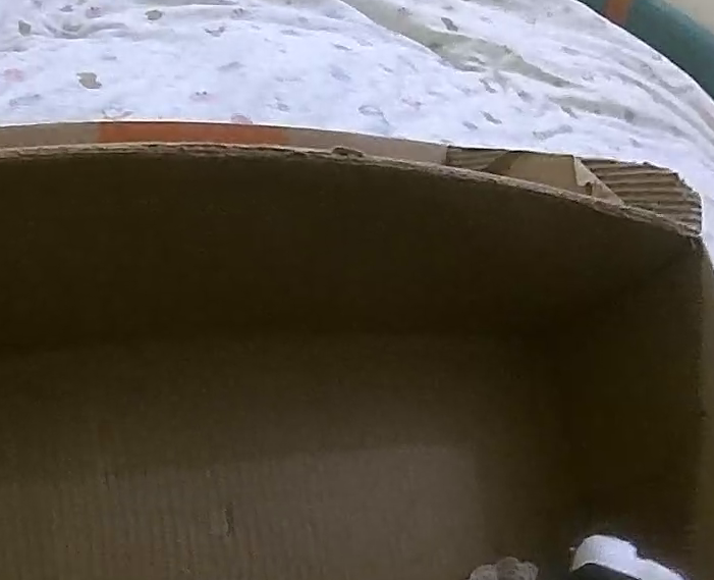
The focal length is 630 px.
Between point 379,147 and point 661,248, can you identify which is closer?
point 661,248

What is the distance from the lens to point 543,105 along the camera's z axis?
2.379 feet

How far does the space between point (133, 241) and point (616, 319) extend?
19.9 centimetres

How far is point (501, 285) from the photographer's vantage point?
0.225 meters

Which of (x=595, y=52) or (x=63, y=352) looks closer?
(x=63, y=352)

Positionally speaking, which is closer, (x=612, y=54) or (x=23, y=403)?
(x=23, y=403)

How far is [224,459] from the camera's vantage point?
7.92 inches

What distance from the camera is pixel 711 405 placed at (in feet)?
0.683

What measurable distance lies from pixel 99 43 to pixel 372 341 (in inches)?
18.33

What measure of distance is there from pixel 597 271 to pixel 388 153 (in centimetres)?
15.7

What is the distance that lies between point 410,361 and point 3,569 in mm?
170

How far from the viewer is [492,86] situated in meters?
0.736

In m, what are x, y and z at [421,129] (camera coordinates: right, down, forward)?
(0.061, -0.142, 0.544)

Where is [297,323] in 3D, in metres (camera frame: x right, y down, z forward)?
(-0.021, 0.012, 0.223)

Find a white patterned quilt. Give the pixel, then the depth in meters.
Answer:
(198, 27), 0.608 meters

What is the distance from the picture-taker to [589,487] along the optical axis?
0.854 feet

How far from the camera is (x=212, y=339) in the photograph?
217 mm

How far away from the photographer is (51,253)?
0.142 metres
